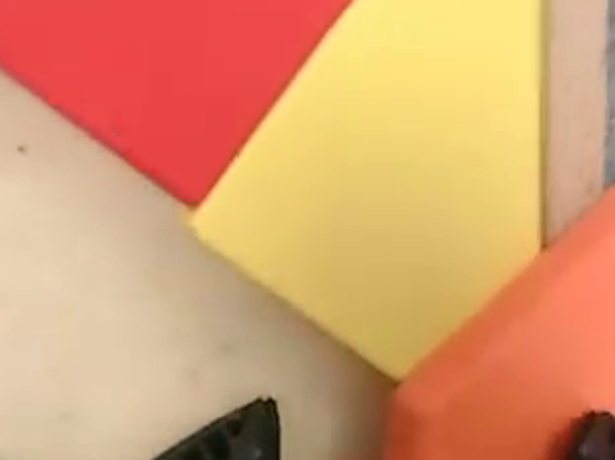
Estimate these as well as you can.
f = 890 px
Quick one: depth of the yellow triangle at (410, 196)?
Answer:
122 millimeters
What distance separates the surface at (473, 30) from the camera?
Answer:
120 millimeters
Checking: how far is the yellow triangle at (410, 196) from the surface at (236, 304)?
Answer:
28 millimeters
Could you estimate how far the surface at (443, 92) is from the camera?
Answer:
121 millimeters
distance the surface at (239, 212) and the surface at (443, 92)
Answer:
33 millimeters
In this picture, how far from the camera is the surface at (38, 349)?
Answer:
114 millimeters
